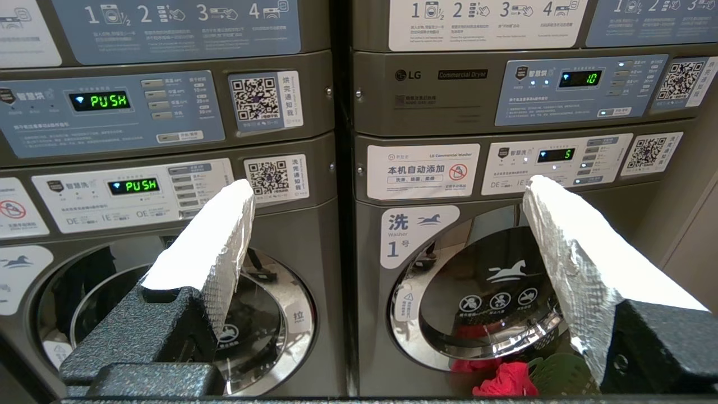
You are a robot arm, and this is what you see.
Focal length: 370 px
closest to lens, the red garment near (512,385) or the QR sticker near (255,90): The QR sticker.
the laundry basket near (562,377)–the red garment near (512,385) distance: 20.8 cm.
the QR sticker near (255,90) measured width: 6.4 cm.
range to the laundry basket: 101.4 cm.
